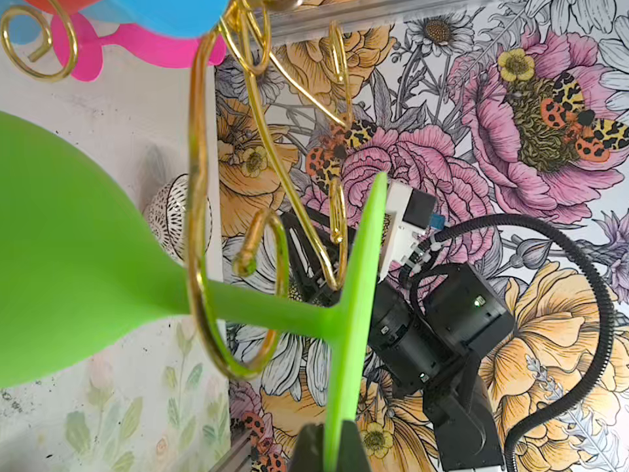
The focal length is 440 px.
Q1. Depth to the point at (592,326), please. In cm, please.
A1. 73.0 cm from the camera.

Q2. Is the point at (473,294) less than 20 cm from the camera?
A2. No

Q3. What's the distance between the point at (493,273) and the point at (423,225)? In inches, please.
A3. 16.5 in or so.

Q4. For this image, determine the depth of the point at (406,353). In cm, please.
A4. The depth is 43.1 cm.

